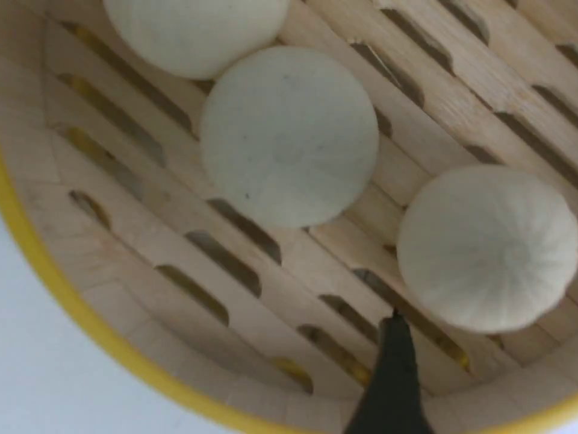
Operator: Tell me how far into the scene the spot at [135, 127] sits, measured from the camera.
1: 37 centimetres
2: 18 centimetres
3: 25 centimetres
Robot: 2
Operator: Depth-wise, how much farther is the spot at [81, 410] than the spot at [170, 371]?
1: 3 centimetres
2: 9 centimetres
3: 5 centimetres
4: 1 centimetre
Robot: 3
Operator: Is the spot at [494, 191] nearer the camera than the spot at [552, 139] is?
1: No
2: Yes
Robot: 2
